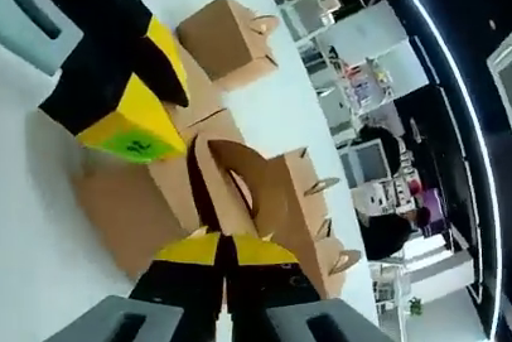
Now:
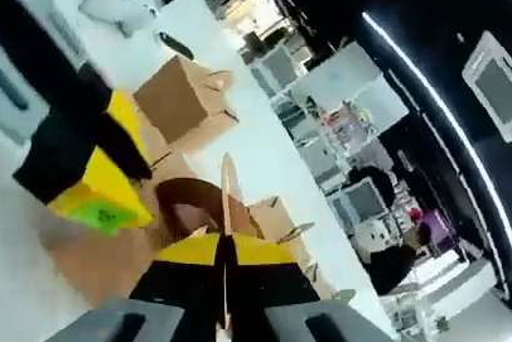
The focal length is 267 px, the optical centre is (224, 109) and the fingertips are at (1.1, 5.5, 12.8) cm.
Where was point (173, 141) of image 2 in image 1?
[214, 80]
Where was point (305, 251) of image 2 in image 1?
[324, 205]
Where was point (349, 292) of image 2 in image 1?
[354, 252]
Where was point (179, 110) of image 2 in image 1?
[224, 50]
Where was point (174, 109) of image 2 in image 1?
[218, 48]
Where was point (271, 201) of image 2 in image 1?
[301, 151]
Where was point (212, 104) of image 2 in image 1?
[256, 48]
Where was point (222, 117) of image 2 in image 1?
[264, 62]
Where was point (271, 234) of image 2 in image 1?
[299, 184]
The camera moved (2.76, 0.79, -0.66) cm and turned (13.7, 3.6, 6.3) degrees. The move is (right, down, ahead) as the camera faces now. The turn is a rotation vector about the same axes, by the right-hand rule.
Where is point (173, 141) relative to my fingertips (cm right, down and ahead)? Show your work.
Same point in image 1: (214, 80)
Lens distortion: small
Without the rotation = (214, 80) rotated by (-13.7, -3.6, -6.3) degrees = (197, 146)
Parallax in x = 197 − 173 = 24 px
Pixels from centre = 197 − 224 = -27 px
Depth = (focal length × move right − pixels from centre × move ahead) ÷ parallax = (267 × 2.76 − (-27) × (-0.66)) ÷ 24 = (736.92 − 17.82) ÷ 24 = 719.1 ÷ 24 = 30.0 cm
Right of the camera ≈ -5.9 cm
Down from the camera ≈ 3.7 cm
From the fingertips = (right, down, depth) − fingertips = (-5.9, 3.7, 30.0) − (1.1, 5.5, 12.8) = (-7.0, -1.8, 17.2) cm
Would the fingertips close on that exact spot? no
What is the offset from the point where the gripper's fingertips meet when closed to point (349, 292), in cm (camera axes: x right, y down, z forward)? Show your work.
Same point in image 1: (354, 252)
Lens distortion: too large to triangulate
Depth by eye ≈ 21.7 cm
Right of the camera ≈ 13.7 cm
Down from the camera ≈ 20.0 cm
From the fingertips = (right, down, depth) − fingertips = (13.7, 20.0, 21.7) − (1.1, 5.5, 12.8) = (12.6, 14.5, 8.9) cm
Would the fingertips close on that exact spot? no
